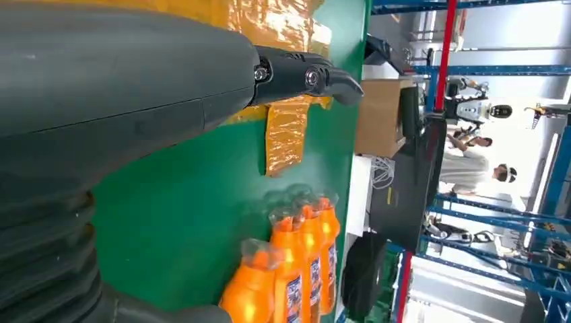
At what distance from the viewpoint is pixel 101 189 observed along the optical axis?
26.1cm

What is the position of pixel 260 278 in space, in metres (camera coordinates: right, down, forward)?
(-0.046, 0.171, 0.426)

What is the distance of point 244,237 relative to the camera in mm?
462

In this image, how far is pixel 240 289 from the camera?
0.417 m

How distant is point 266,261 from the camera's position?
43.0cm

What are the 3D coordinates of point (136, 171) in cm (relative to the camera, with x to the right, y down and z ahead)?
(-15.6, 0.8, 28.8)

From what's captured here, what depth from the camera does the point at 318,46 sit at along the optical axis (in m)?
0.563

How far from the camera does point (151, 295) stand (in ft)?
1.059

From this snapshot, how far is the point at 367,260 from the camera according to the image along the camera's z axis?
976 mm

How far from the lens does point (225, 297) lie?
1.378 feet
